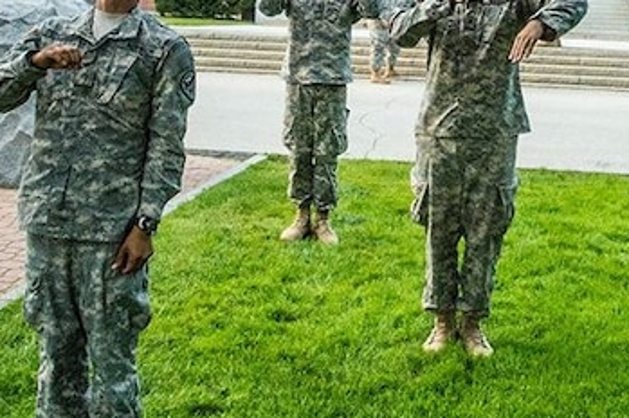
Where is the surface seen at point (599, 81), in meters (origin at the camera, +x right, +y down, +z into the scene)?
(5.78, -2.56, 17.37)

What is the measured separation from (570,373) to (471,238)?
84cm

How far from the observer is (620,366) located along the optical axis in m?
4.39

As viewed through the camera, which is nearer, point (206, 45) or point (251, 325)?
point (251, 325)

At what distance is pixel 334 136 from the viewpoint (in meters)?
6.73

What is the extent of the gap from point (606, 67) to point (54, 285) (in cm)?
1642

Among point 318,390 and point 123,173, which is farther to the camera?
point 318,390

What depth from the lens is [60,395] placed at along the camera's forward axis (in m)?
3.39

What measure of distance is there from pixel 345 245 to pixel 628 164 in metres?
4.64

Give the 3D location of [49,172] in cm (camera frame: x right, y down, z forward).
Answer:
(-92, -14, 329)

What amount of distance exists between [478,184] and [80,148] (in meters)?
2.10

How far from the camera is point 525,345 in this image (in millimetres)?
4770

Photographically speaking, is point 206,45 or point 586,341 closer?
point 586,341

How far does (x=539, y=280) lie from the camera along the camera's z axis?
581 cm

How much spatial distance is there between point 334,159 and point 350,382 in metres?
2.66

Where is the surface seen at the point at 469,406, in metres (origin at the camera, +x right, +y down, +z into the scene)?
(0.70, 0.88, 4.03)

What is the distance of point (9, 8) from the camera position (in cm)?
904

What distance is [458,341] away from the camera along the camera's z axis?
4.77 meters

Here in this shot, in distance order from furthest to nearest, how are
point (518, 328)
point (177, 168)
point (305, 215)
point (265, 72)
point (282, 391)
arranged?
point (265, 72)
point (305, 215)
point (518, 328)
point (282, 391)
point (177, 168)

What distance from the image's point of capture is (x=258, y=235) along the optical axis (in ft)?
22.4

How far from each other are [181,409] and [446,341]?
143 cm

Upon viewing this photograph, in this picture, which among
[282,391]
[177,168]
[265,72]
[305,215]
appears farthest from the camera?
[265,72]

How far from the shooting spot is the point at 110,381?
129 inches
